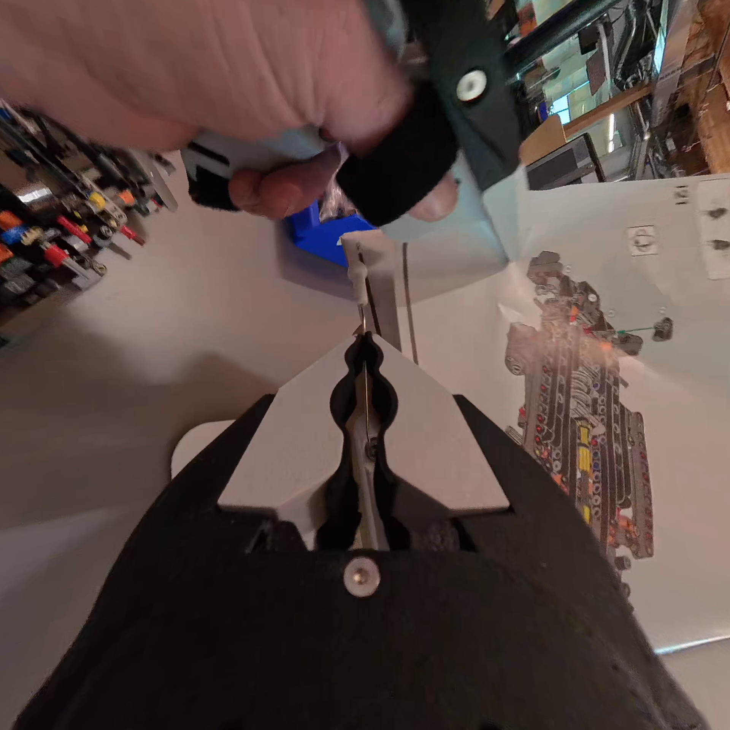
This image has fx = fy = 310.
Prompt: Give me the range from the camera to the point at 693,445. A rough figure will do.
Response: 6 inches.

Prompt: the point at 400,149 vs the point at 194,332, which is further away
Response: The point at 194,332.

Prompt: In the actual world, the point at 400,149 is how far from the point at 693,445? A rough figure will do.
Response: 8 inches.

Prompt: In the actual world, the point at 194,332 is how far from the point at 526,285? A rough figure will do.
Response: 10 inches.

